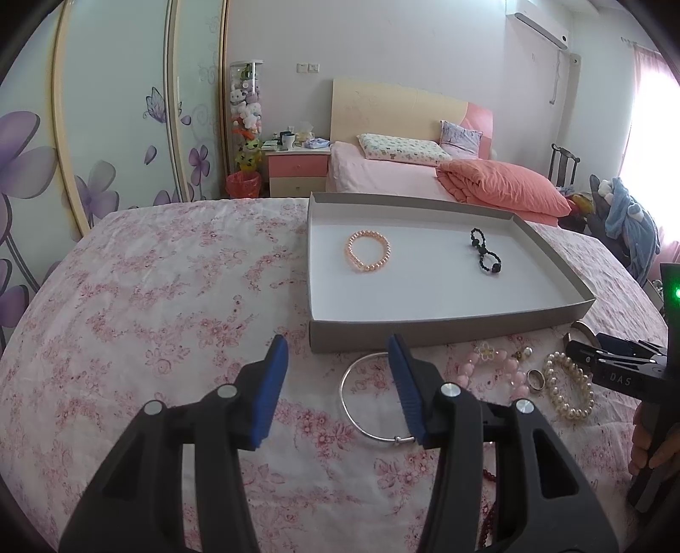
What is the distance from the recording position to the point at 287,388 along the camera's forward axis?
0.158 meters

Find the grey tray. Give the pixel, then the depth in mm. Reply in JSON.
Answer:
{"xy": [424, 329], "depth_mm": 170}

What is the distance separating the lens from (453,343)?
0.193 meters

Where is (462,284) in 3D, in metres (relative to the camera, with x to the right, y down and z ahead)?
(0.128, 0.007, 0.250)

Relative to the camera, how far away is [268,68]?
150.0 centimetres

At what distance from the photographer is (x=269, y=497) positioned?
0.101 m

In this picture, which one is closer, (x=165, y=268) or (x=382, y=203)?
(x=165, y=268)

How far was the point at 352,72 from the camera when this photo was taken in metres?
1.599

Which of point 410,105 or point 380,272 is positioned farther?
point 410,105

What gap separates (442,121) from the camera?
1773 millimetres

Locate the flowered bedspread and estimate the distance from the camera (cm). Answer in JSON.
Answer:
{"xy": [162, 289], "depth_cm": 21.4}

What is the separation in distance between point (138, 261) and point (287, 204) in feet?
0.724

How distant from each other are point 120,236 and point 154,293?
7.07 inches

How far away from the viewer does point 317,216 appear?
0.322 m

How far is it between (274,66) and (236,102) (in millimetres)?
436

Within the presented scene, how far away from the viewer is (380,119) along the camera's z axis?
1806 millimetres

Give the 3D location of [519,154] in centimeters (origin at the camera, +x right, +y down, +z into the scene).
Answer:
(192.0, -131.0, 206.2)

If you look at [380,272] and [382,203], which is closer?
[380,272]

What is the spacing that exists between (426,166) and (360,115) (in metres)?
0.683
